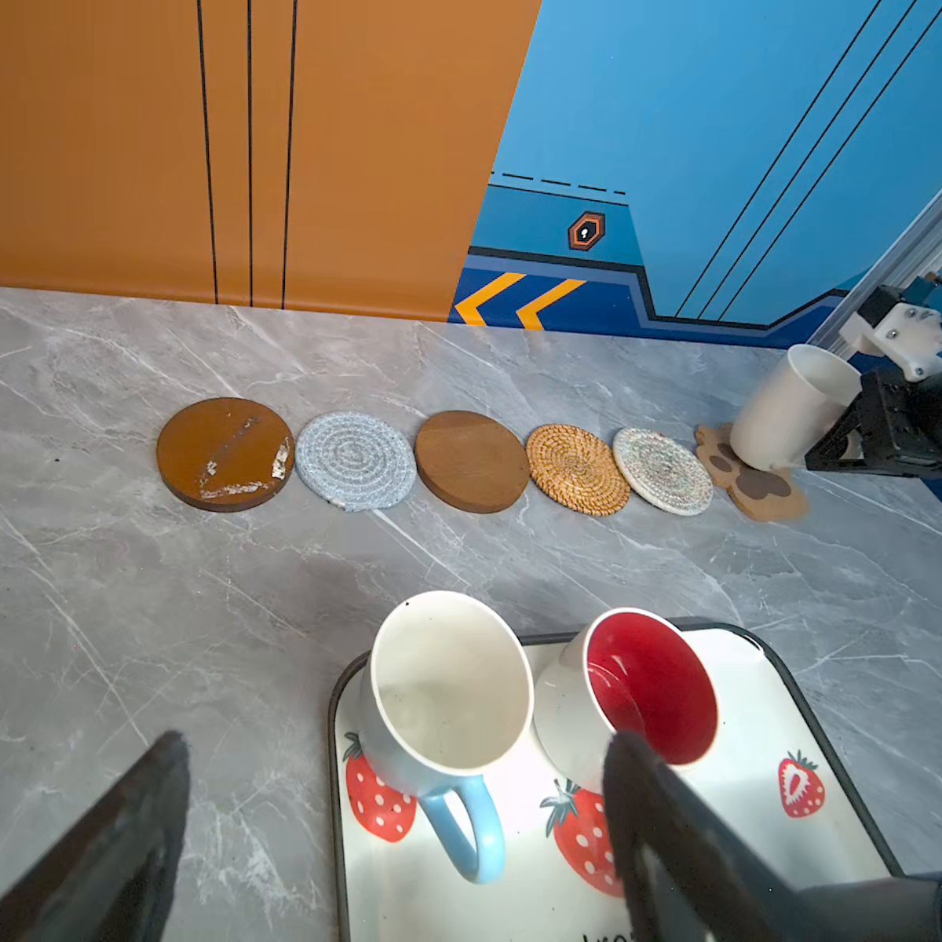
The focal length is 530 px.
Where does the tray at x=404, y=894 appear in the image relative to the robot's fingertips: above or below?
below
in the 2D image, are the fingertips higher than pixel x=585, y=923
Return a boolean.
true
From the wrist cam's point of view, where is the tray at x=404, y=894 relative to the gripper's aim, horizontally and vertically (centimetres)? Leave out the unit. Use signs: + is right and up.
[0.5, -23.7]
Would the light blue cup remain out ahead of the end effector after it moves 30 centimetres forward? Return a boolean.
false
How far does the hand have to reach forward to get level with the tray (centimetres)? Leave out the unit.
9.6
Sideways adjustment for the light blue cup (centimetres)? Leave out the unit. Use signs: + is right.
3.2
